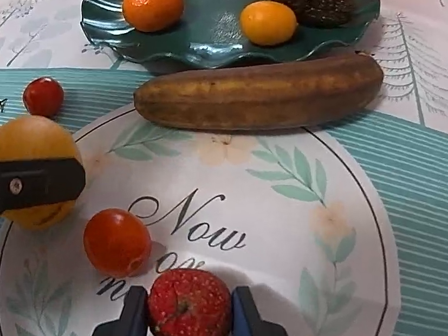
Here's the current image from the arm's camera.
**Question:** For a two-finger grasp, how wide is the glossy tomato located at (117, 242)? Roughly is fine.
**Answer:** The span of the glossy tomato located at (117, 242) from edge to edge is 3 centimetres.

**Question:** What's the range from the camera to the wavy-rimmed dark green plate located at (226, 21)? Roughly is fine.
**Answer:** The wavy-rimmed dark green plate located at (226, 21) appears at a camera distance of 22 centimetres.

